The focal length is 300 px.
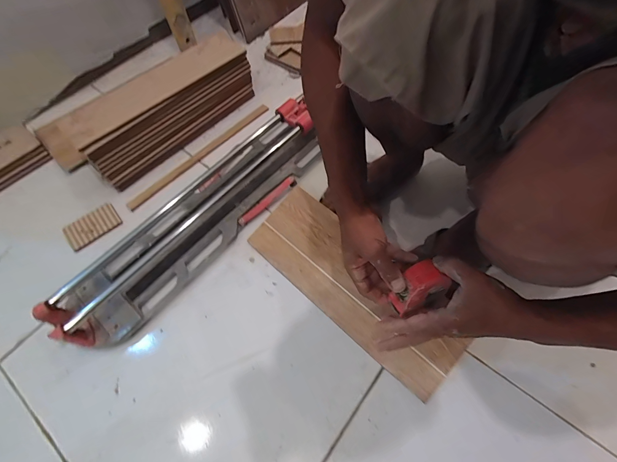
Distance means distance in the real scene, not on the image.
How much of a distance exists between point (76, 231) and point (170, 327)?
0.29 m

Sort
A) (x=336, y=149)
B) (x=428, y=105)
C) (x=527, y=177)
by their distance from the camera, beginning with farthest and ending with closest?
(x=336, y=149) > (x=428, y=105) > (x=527, y=177)

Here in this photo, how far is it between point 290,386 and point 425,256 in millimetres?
301

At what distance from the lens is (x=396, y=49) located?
0.688 ft

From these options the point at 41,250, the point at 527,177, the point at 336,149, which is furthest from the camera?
the point at 41,250

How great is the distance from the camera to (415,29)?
19.9 centimetres

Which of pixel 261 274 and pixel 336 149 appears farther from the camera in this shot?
pixel 261 274

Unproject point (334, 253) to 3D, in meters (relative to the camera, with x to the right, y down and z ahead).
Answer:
(0.046, 0.042, 0.546)

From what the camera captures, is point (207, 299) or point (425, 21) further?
point (207, 299)

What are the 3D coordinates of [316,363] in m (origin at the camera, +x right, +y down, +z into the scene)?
(0.012, 0.214, 0.480)

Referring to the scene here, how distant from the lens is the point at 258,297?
0.53 metres

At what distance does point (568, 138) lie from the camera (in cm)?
16.0

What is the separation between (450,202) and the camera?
1.993 ft

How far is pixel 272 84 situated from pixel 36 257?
653 millimetres

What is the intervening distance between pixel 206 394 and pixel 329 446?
200 millimetres

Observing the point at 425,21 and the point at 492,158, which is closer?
the point at 425,21

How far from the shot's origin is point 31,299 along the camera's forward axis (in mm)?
544

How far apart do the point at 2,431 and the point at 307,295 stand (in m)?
0.51

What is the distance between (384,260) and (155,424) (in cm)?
42.1

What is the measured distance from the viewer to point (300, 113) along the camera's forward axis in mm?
623

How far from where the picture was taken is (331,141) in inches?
15.48

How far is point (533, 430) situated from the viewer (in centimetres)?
43.7

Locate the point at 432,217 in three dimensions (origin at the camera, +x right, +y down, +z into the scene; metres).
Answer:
(0.247, -0.028, 0.600)
